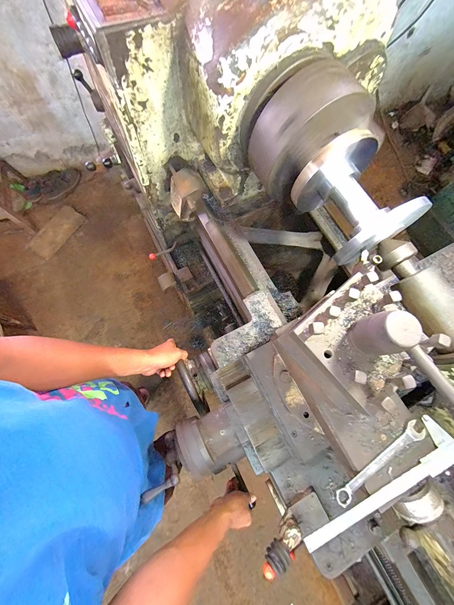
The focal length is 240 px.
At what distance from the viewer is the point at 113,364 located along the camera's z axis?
47.7cm

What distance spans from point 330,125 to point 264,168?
0.12m

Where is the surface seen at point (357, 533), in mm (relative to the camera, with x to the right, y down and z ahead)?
(249, 439, 452)

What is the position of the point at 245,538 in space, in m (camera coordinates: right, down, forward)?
(0.092, 1.172, 1.180)

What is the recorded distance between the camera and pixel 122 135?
59.6 centimetres

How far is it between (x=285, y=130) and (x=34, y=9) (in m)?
1.54

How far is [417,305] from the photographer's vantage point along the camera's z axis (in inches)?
15.25

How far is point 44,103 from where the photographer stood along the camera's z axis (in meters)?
1.43

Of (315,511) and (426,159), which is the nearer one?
(315,511)

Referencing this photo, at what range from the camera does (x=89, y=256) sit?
1.60 m

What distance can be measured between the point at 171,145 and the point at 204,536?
896mm

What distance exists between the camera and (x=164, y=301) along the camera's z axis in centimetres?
149.9

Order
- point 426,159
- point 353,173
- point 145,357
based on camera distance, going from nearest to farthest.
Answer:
point 353,173
point 145,357
point 426,159

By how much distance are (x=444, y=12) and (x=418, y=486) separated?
2637mm

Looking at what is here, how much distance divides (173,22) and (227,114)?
0.579 feet

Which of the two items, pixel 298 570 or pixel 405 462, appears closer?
pixel 405 462

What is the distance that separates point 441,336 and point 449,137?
8.107 ft

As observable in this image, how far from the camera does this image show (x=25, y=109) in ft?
4.70

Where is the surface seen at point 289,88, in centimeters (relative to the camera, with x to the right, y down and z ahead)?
(10.4, -35.4, 39.3)

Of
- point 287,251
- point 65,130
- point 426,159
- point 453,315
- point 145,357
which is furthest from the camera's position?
point 426,159

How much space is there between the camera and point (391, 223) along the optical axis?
0.36 metres

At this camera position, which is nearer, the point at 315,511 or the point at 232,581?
the point at 315,511

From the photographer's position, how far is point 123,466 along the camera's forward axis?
38.7 cm
